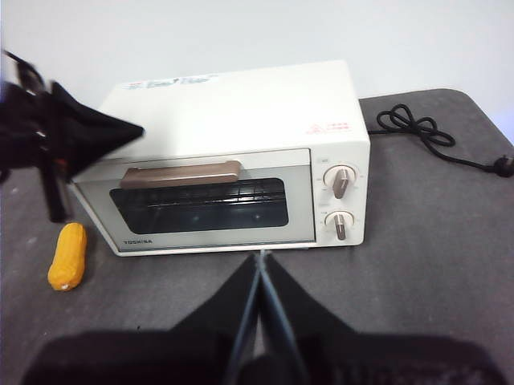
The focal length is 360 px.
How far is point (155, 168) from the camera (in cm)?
41.6
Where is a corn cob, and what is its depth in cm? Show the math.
Pixel: (67, 255)
Edges: (55, 252), (85, 262)
Apparent size = √((85 − 55)² + (262 − 252)²) = 32 px
True size ≈ 4.5 cm
Distance from the camera = focal length × true size / apparent size = 360 × 4.5 / 32 = 50.6 cm
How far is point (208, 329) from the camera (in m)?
0.08
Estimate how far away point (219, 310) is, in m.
0.09
